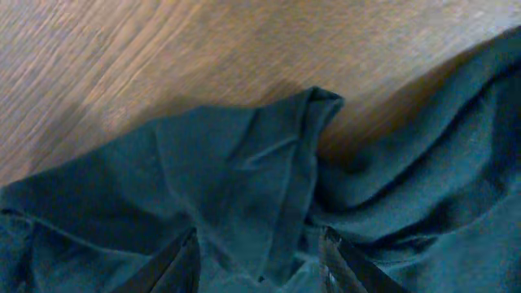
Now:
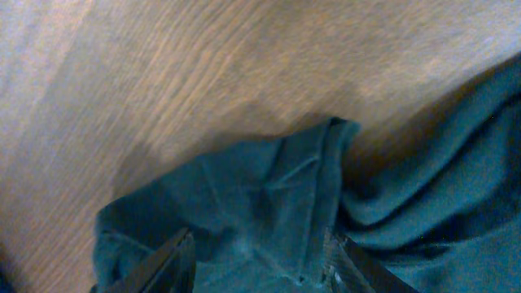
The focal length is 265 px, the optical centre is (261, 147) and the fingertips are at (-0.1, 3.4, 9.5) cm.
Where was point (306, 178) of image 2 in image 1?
[280, 159]
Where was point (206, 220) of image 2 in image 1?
[152, 202]
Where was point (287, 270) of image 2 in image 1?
[248, 269]
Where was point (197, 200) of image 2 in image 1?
[143, 177]
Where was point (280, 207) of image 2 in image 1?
[246, 193]
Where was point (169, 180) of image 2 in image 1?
[111, 150]
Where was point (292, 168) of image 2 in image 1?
[265, 145]
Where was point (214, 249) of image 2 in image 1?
[160, 238]
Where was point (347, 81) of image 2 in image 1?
[331, 47]
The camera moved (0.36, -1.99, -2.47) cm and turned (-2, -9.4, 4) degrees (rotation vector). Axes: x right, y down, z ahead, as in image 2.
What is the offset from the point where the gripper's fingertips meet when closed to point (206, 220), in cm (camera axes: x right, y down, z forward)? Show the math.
Same point in image 1: (152, 202)
Lens distortion: small
With the camera's turn undone = (152, 202) rotated by (2, 9.4, -4) degrees = (204, 195)
Shift in y = 195 - 220 = -25 px
Pixels from centre = 195 - 147 = 48 px
Depth = (focal length * move down - pixels from centre * move ahead) / shift = (265 * (-1.99) - 48 * (-2.47)) / (-25) = (-527.35 - (-118.56)) / (-25) = -408.79 / (-25) = 16.4 cm
Right of the camera = (x - centre x) * depth / focal length = (206 - 261) * 16.4 / 265 = -3.4 cm
Down from the camera = (y - centre y) * depth / focal length = (220 - 147) * 16.4 / 265 = 4.5 cm
From the fingertips = (right, down, depth) - fingertips = (-3.4, 4.5, 16.4) - (-0.1, 3.4, 9.5) = (-3.3, 1.1, 6.9) cm
Between the fingers? no
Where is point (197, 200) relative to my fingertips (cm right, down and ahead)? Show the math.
Same point in image 1: (143, 177)
Lens distortion: small
With the camera's turn undone = (143, 177) rotated by (2, 9.4, -4) degrees = (194, 172)
Shift in y = 172 - 200 = -28 px
Pixels from centre = 172 - 147 = 25 px
Depth = (focal length * move down - pixels from centre * move ahead) / shift = (265 * (-1.99) - 25 * (-2.47)) / (-28) = (-527.35 - (-61.75)) / (-28) = -465.6 / (-28) = 16.6 cm
Right of the camera = (x - centre x) * depth / focal length = (197 - 261) * 16.6 / 265 = -4.0 cm
Down from the camera = (y - centre y) * depth / focal length = (200 - 147) * 16.6 / 265 = 3.3 cm
From the fingertips = (right, down, depth) - fingertips = (-4.0, 3.3, 16.6) - (-0.1, 3.4, 9.5) = (-3.9, -0.1, 7.1) cm
Between the fingers? no
